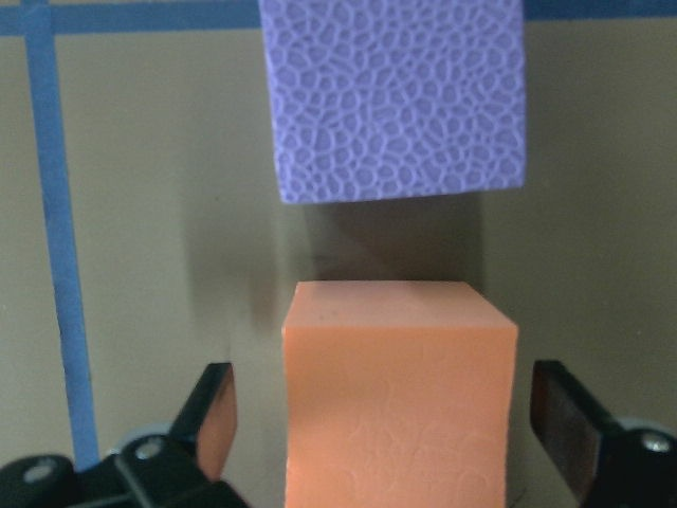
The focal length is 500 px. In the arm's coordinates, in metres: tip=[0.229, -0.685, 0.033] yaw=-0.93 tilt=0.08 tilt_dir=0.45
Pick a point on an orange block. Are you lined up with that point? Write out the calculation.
Orange block: pixel (400, 367)
Spot straight below the gripper: (382, 372)
Offset right in the picture ≈ 0.003 m
Offset up in the picture ≈ 0.013 m
Picture right, in the arm's axes = (cos(yaw), sin(yaw)) = (cos(-0.93), sin(-0.93)) = (0.598, -0.802)
Picture up, in the arm's axes = (-sin(yaw), cos(yaw)) = (0.802, 0.598)
Move = offset right * picture right + offset up * picture up = 0.003 * (0.598, -0.802) + 0.013 * (0.802, 0.598) = (0.012, 0.005) m
Target = tip + move = (0.229, -0.685) + (0.012, 0.005) = (0.241, -0.680) m
Length of the move = sqrt(0.012^2 + 0.005^2) = 0.013 m
Lined up (within 0.02 m)? 0.013 < 0.02, so yes
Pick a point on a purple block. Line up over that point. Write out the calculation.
Purple block: pixel (398, 94)
Spot straight below the gripper: (382, 372)
Offset right in the picture ≈ 0.003 m
Offset up in the picture ≈ 0.080 m
Picture right, in the arm's axes = (cos(yaw), sin(yaw)) = (cos(-0.93), sin(-0.93)) = (0.598, -0.802)
Picture up, in the arm's axes = (-sin(yaw), cos(yaw)) = (0.802, 0.598)
Move = offset right * picture right + offset up * picture up = 0.003 * (0.598, -0.802) + 0.080 * (0.802, 0.598) = (0.066, 0.045) m
Target = tip + move = (0.229, -0.685) + (0.066, 0.045) = (0.295, -0.640) m
Length of the move = sqrt(0.066^2 + 0.045^2) = 0.080 m
Lined up before moving (within 0.02 m)? 0.080 >= 0.02, so no
